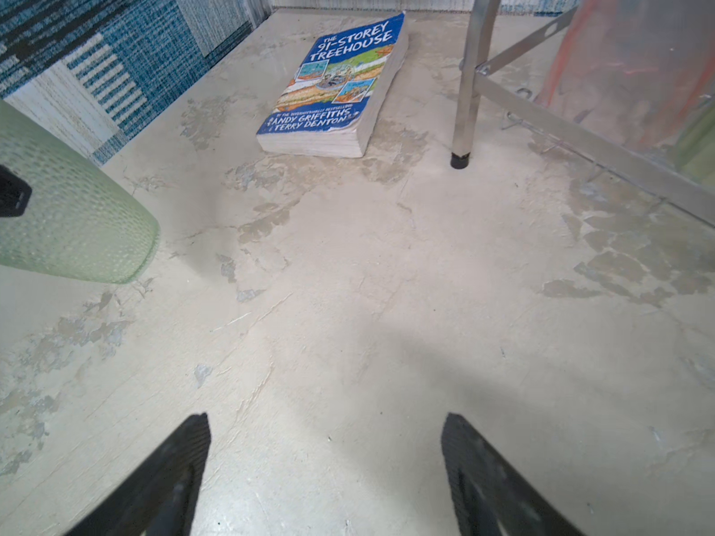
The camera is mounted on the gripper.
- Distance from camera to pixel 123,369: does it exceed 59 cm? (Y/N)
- N
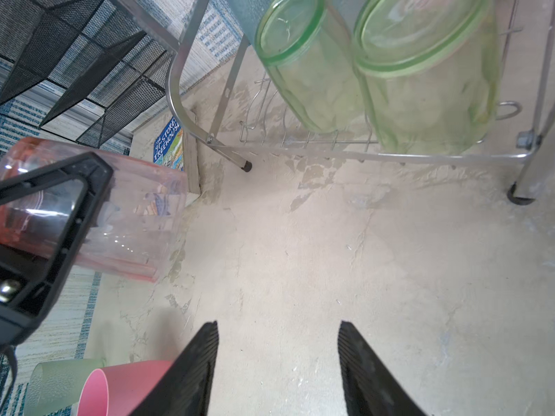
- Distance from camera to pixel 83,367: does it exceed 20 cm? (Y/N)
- Y
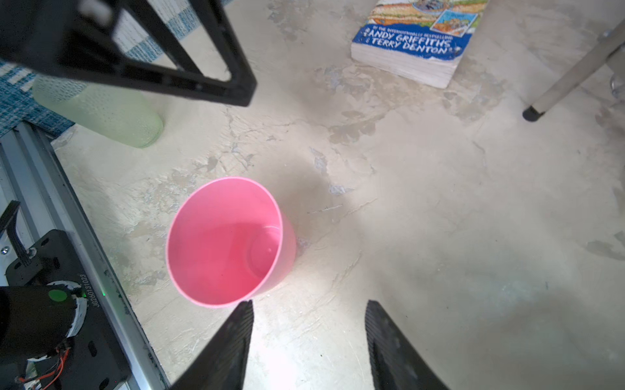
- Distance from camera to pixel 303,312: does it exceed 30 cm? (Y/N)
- N
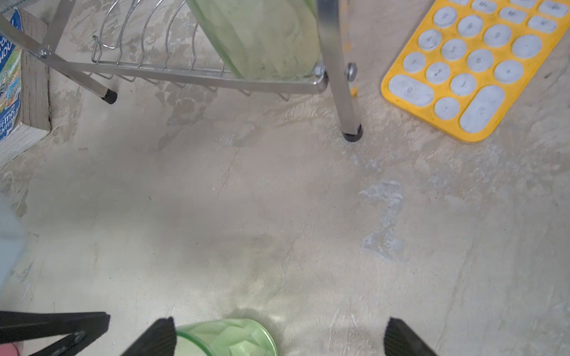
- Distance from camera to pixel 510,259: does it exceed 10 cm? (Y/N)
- Y
